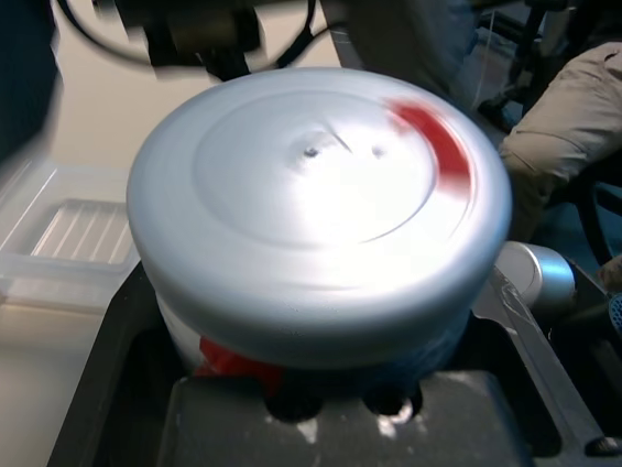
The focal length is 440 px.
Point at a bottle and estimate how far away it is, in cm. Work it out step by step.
Location: (319, 219)
Endpoints: (129, 218), (509, 218)
Size in pixels = 509 − 129 = 380 px
Real size ≈ 6.0 cm
Depth = focal length × real size / size in pixels = 440 × 6.0 / 380 = 6.9 cm
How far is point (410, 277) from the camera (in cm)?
6.1
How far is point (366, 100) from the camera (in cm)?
8.4
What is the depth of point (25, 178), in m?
0.327
